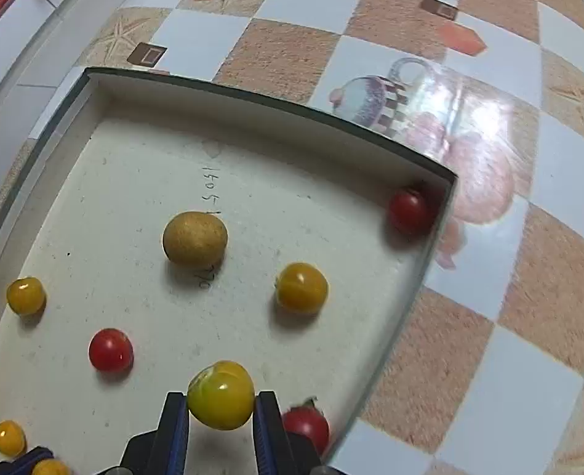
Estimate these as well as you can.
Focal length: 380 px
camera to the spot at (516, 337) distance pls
15.0 cm from the camera.
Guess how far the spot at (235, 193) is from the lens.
The depth is 18.3 cm.
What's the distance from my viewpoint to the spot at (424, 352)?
15.5 cm from the camera.
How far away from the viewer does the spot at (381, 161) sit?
It's 16.2 cm away.
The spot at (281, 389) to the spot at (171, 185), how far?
Straight line: 11.5 cm.
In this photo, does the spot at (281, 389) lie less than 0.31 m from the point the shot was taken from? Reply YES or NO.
YES.
